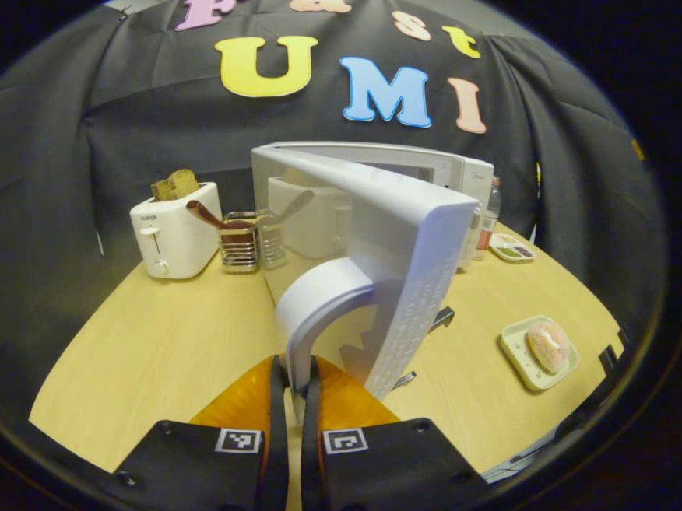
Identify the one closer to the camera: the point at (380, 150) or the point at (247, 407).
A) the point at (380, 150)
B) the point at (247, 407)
B) the point at (247, 407)
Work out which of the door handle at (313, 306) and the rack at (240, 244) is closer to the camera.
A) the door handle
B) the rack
A) the door handle
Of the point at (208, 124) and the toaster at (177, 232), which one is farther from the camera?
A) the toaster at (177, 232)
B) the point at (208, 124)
B) the point at (208, 124)
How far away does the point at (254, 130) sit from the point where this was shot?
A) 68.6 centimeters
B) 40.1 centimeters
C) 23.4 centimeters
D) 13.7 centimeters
A) 68.6 centimeters
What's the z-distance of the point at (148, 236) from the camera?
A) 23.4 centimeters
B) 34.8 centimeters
B) 34.8 centimeters
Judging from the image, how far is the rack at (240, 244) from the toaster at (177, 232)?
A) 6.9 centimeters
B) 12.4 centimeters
B) 12.4 centimeters
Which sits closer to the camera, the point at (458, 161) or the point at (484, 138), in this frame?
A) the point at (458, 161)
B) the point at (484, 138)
A) the point at (458, 161)
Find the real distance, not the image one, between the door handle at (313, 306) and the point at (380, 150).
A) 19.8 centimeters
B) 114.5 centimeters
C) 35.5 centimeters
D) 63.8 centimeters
C) 35.5 centimeters
